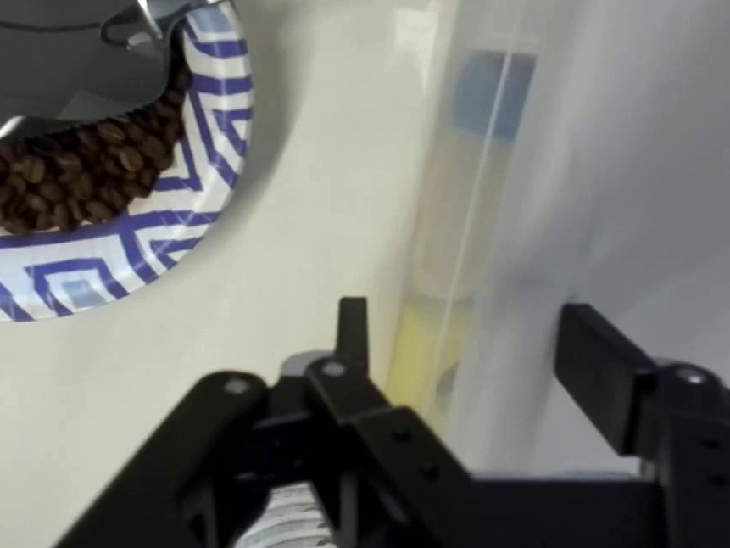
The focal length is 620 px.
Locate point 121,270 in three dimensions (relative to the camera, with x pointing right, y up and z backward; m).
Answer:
(-0.084, 0.001, -0.212)

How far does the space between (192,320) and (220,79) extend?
0.383 ft

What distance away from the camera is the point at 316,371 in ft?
0.402

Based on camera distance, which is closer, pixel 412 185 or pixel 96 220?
pixel 96 220

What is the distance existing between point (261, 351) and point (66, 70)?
0.149 m

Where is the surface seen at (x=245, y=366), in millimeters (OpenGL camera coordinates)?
(-56, -43, -291)

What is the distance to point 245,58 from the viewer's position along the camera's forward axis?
0.194 meters

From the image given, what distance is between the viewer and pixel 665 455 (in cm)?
9.4

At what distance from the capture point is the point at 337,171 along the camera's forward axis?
10.18 inches

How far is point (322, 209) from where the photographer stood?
0.869ft

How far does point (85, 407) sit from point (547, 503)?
0.242m

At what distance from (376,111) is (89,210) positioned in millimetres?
116

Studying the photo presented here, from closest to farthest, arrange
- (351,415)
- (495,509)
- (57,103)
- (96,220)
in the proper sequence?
(495,509), (351,415), (57,103), (96,220)

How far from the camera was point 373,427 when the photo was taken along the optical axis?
9.8cm

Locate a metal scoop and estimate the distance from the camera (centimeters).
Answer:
(20, 58), 18.0 centimeters

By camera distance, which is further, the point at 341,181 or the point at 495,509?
the point at 341,181

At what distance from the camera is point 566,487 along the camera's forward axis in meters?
0.095

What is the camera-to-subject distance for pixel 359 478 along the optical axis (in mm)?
97
